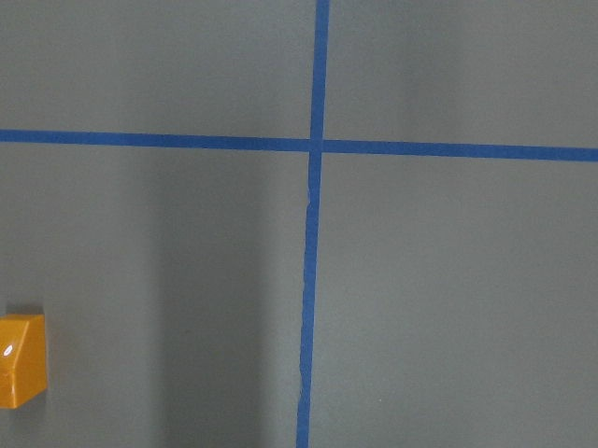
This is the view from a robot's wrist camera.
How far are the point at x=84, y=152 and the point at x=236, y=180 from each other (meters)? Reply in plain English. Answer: Estimated: 0.127m.
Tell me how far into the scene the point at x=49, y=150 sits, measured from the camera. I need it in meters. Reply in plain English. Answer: It's roughly 0.351m from the lens.
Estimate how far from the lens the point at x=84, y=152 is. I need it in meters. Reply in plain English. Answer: Somewhere near 0.350m.
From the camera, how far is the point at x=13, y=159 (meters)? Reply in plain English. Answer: That's 0.354m.
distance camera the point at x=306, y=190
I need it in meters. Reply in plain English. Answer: The camera is 0.341m from the point at x=306, y=190.
